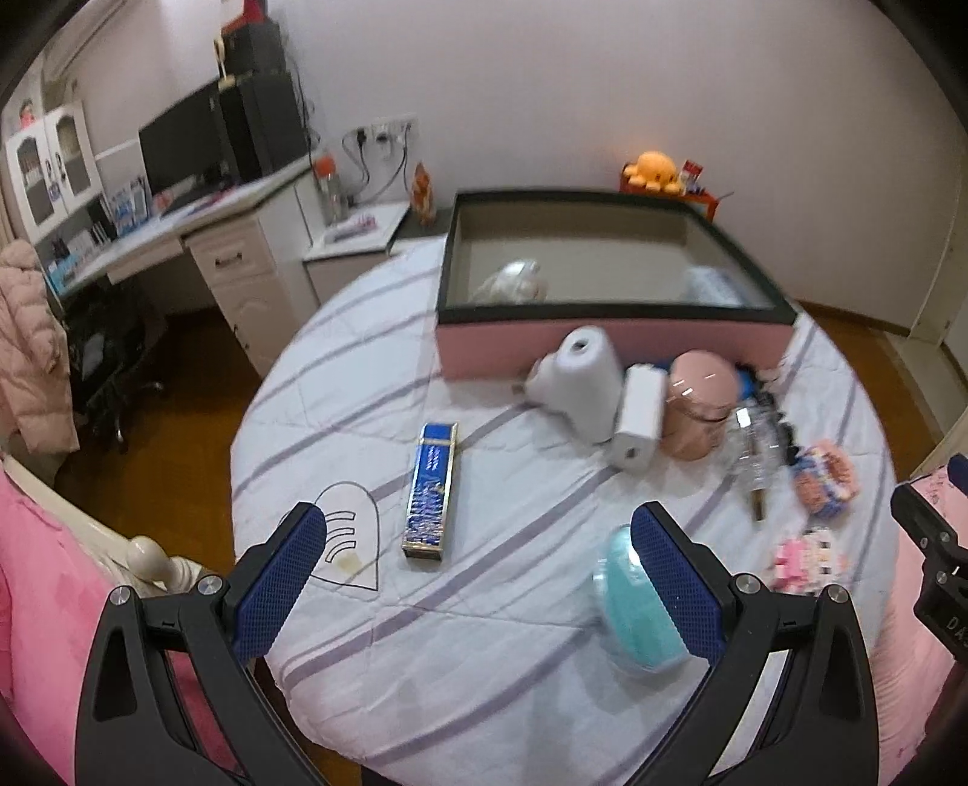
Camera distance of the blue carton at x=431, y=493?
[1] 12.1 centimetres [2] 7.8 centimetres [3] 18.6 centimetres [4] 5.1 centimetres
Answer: [3]
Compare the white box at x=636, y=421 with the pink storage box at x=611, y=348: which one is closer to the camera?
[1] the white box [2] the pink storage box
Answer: [1]
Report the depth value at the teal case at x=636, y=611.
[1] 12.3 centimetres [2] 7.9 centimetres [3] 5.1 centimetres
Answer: [1]
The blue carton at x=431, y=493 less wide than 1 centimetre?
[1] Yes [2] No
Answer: [2]
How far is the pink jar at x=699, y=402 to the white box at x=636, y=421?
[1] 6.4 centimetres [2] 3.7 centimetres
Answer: [2]
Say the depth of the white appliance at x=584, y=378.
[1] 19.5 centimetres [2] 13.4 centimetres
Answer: [1]
